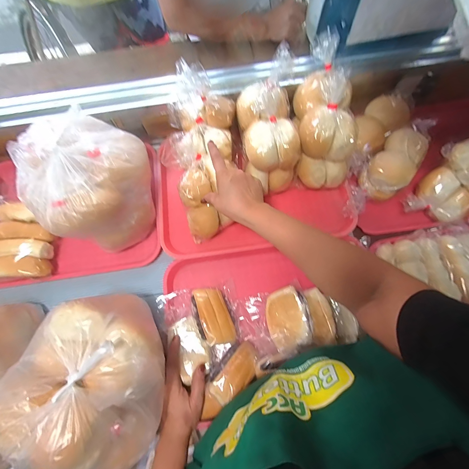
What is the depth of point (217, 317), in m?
0.459
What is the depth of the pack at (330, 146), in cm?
48.5
